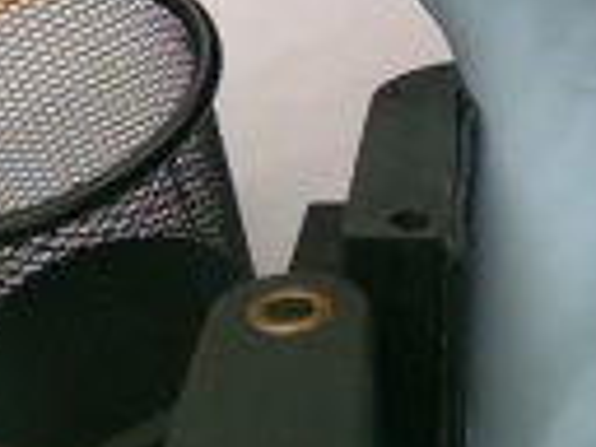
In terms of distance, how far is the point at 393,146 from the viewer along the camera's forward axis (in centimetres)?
8.8

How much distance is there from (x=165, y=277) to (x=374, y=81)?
15.8 centimetres

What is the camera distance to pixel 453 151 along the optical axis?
86 millimetres

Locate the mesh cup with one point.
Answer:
[6,155]

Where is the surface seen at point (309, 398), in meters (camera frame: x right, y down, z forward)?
(0.001, 0.011, 0.065)

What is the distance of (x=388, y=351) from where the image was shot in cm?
7.8

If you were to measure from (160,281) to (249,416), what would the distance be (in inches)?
6.15

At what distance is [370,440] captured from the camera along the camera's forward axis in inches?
2.45

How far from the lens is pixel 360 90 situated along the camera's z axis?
13.80 inches

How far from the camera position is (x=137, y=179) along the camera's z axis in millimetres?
193

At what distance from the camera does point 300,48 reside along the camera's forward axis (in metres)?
0.37

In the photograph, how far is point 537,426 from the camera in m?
0.09

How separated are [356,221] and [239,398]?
0.060ft

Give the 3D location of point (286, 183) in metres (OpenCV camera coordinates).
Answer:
(-0.003, -0.013, 0.324)

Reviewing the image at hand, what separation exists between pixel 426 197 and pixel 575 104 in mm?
21
